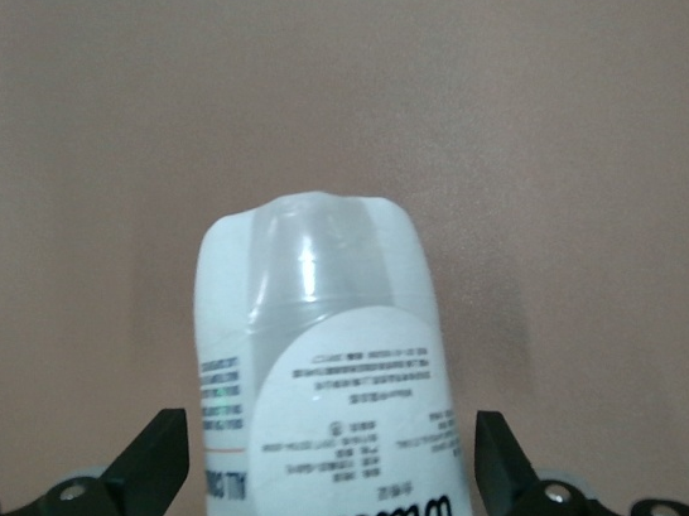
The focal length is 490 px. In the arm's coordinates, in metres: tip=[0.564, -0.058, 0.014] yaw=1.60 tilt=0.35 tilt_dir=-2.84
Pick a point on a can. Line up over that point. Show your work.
Can: pixel (328, 389)
Where the gripper would land: (331, 438)
Gap right in the image: about 0.010 m
Gap up in the image: about 0.018 m
Image right, in the arm's axes = (cos(yaw), sin(yaw)) = (cos(1.60), sin(1.60)) = (-0.029, 1.000)
Image up, in the arm's axes = (-sin(yaw), cos(yaw)) = (-1.000, -0.029)
Move = gap right * image right + gap up * image up = 0.010 * (-0.029, 1.000) + 0.018 * (-1.000, -0.029) = (-0.018, 0.009) m
New position = tip + move = (0.564, -0.058) + (-0.018, 0.009) = (0.546, -0.049) m
Length of the move = sqrt((-0.018)^2 + 0.009^2) = 0.02012 m
Already lined up (within 0.02 m)? 0.02012 >= 0.02, so no
